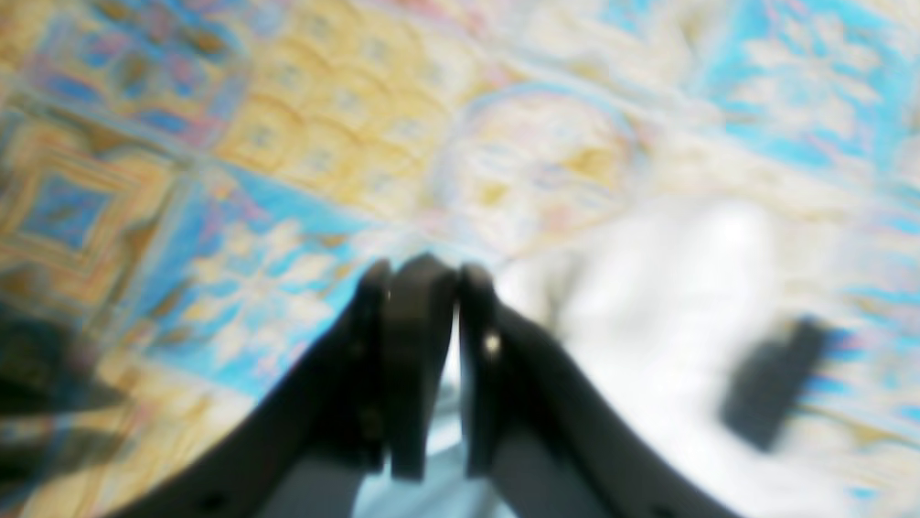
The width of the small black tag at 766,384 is 1.1 inches.
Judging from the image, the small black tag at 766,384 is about 2.3 inches long.
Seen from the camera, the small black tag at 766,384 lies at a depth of 8.5 inches.
